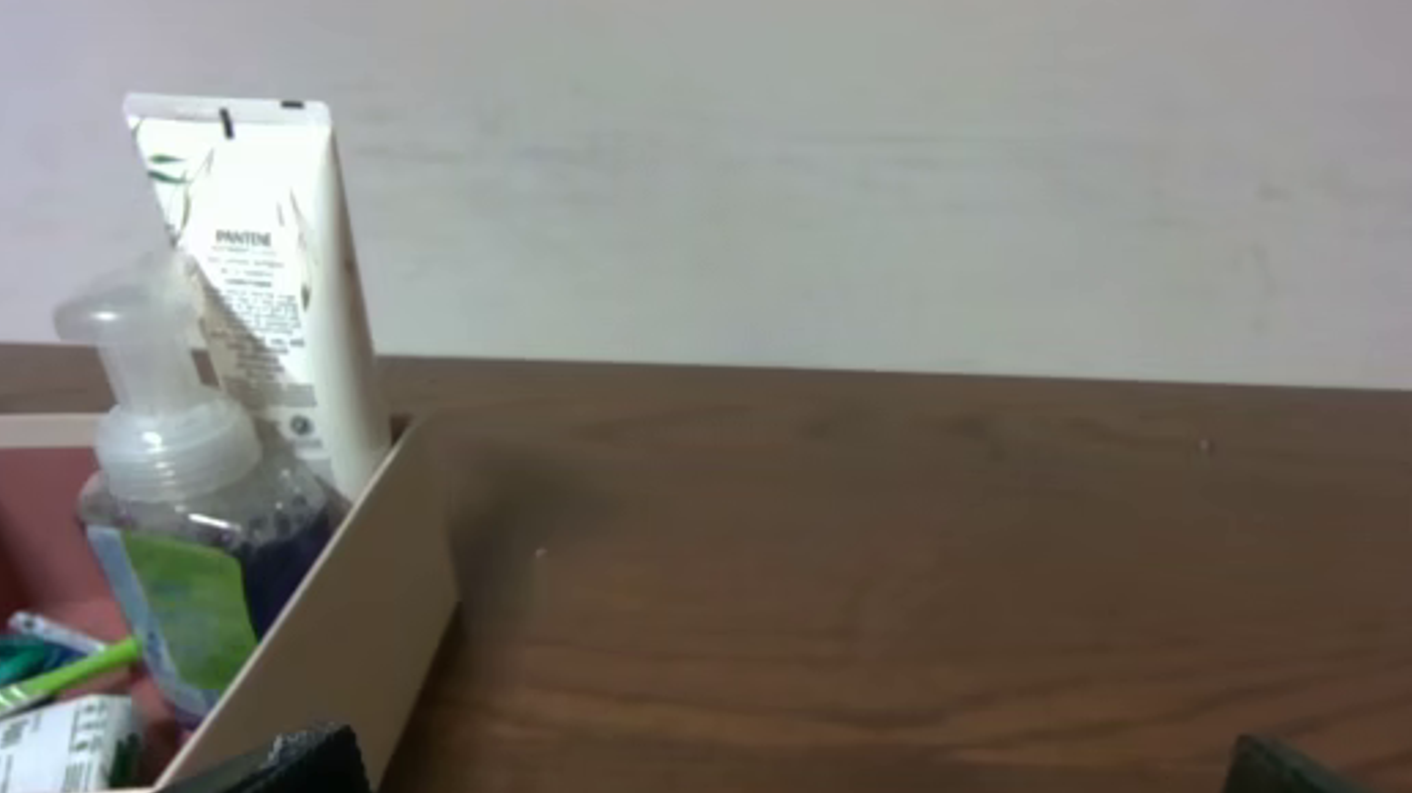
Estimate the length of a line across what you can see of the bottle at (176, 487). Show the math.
Real size ≈ 5.8 cm
Edges: (89, 531), (261, 445)
Size in the image = √((261 - 89)² + (531 - 445)²) = 192 px
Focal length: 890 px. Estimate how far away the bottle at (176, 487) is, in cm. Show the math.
Distance = focal length × real size / size in the image = 890 × 5.8 / 192 = 26.9 cm
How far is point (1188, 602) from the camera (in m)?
0.400
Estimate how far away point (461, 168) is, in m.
0.569
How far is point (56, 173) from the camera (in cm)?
58.9
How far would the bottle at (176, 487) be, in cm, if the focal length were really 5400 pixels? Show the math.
Distance = focal length × real size / size in the image = 5400 × 5.8 / 192 = 163.1 cm
